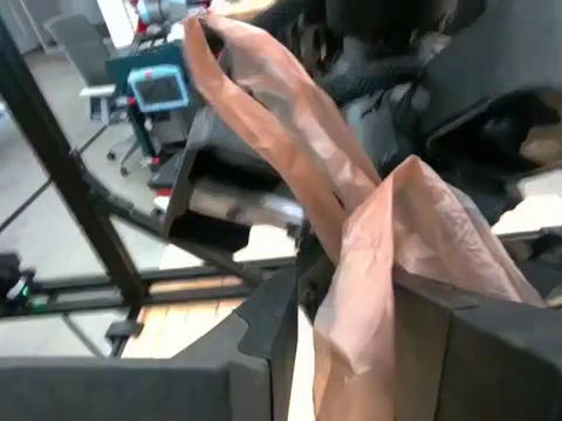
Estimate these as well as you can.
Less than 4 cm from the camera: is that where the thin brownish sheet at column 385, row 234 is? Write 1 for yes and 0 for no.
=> 0
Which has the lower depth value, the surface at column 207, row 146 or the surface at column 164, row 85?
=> Should be the surface at column 207, row 146.
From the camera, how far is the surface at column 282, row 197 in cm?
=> Roughly 12.4 cm.
